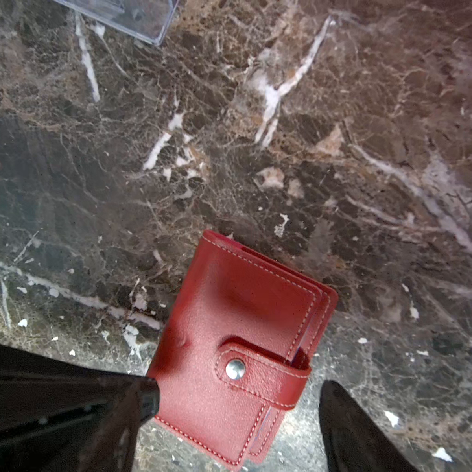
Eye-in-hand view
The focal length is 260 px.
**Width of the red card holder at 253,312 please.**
0.079 m

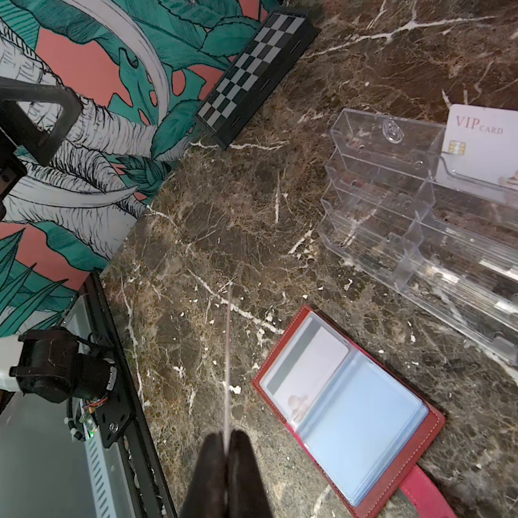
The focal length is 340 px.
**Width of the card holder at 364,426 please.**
0.101 m

